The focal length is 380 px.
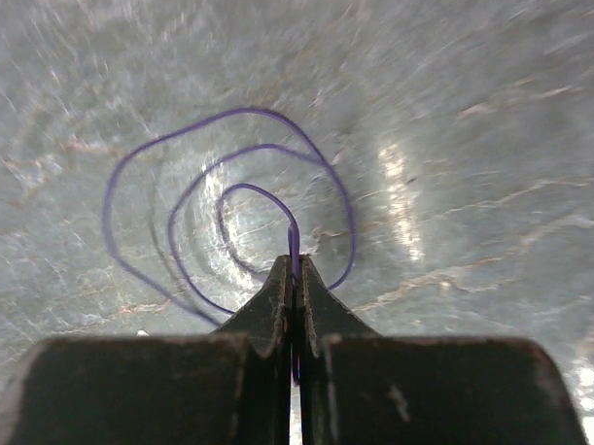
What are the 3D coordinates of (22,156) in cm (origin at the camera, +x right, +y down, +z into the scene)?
(-13.5, -3.2, 18.6)

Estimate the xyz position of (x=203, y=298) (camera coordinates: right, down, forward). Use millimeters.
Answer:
(-47, 39, 193)

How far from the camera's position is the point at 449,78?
6.06 inches

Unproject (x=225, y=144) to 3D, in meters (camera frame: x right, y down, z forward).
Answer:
(-0.033, -0.035, 0.172)

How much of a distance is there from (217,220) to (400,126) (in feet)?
0.305

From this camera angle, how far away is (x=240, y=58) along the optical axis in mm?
162

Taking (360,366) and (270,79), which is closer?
(360,366)

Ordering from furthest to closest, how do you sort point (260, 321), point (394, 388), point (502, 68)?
1. point (502, 68)
2. point (260, 321)
3. point (394, 388)

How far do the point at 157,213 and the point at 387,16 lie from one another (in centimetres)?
13.5

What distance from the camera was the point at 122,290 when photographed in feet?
0.648

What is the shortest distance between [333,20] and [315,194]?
7.3 centimetres

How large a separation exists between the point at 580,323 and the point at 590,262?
0.096ft

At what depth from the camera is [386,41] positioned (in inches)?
6.04

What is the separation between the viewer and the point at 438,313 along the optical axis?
179 mm

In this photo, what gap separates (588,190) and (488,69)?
67 millimetres

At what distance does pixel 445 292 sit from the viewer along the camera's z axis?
176mm

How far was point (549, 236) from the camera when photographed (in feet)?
0.539

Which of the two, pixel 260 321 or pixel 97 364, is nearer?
pixel 97 364

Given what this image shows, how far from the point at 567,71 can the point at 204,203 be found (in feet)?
0.533

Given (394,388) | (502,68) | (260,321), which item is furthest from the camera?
(502,68)

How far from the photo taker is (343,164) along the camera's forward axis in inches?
6.61

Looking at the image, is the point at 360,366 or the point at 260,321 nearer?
the point at 360,366

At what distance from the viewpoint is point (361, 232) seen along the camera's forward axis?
174mm
